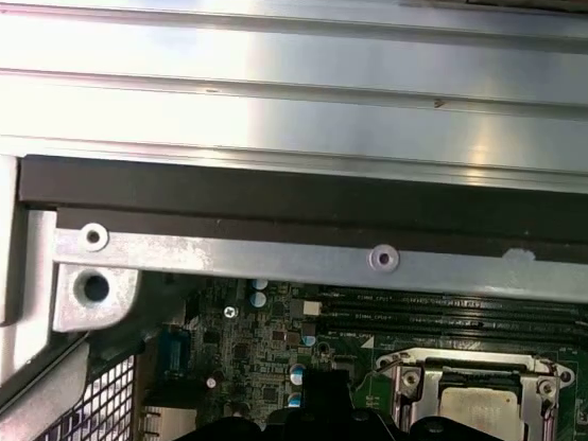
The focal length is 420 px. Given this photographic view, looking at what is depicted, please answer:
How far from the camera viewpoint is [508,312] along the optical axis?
0.216 m

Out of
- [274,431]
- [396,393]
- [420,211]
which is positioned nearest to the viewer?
[420,211]

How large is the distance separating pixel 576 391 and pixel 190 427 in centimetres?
19.6

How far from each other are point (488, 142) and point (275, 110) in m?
0.128

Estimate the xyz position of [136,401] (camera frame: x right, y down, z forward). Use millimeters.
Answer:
(-70, 80, 185)

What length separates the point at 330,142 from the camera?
0.249 m

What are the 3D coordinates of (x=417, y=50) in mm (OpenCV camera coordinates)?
(73, -101, 249)

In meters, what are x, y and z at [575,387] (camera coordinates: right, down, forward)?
(0.146, 0.087, 0.215)

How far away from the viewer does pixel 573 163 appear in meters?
0.248

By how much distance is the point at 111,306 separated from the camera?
74 millimetres

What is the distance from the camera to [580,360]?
0.707 ft

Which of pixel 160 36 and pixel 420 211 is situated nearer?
pixel 420 211

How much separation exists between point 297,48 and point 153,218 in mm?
205

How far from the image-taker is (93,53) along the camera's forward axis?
9.80 inches

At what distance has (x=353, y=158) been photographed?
24.9cm

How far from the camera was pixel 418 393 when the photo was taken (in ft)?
0.689

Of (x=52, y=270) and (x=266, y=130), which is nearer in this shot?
(x=52, y=270)

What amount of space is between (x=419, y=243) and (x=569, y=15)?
0.260 meters

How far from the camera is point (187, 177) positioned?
0.072 meters

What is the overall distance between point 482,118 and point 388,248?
8.38 inches

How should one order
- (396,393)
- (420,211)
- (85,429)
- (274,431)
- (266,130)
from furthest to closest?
1. (266,130)
2. (396,393)
3. (85,429)
4. (274,431)
5. (420,211)

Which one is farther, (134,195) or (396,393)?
(396,393)

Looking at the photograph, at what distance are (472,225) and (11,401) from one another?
0.318 ft
